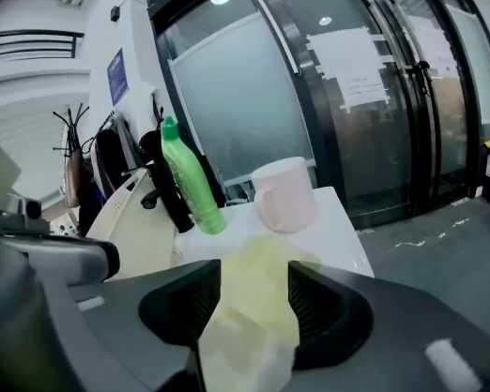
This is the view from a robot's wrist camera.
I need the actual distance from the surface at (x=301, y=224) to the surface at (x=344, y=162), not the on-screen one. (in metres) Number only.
0.950
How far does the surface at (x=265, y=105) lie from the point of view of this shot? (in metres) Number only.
0.901
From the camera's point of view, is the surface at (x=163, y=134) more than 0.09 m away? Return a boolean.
true
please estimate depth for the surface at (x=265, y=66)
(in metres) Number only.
0.780
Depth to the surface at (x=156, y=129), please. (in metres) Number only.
0.656
